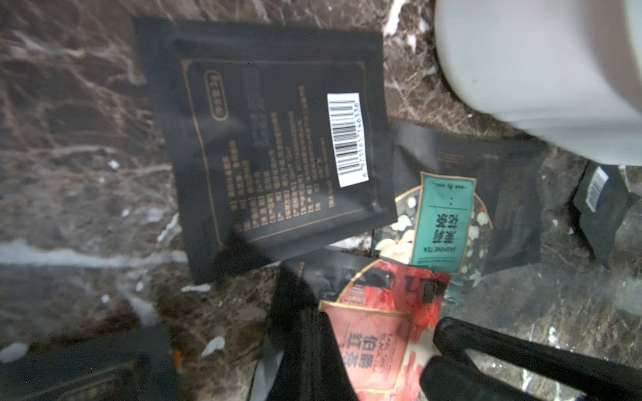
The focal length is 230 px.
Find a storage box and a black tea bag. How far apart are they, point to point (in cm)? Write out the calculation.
Storage box: at (539, 70), depth ≈ 7.9 cm
Black tea bag: at (271, 139), depth ≈ 8.1 cm
Gap across the image ≈ 9.7 cm
Depth gap = 8.1 − 7.9 = 0.2 cm
Distance = √(gap across the image² + depth gap²) = √(9.7² + 0.2²) = 9.7 cm
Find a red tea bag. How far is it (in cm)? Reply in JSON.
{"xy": [379, 333], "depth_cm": 10.1}
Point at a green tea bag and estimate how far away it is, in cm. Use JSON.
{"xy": [441, 221], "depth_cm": 11.5}
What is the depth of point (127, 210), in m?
0.070
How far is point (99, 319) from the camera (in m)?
0.070
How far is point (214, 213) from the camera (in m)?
0.076
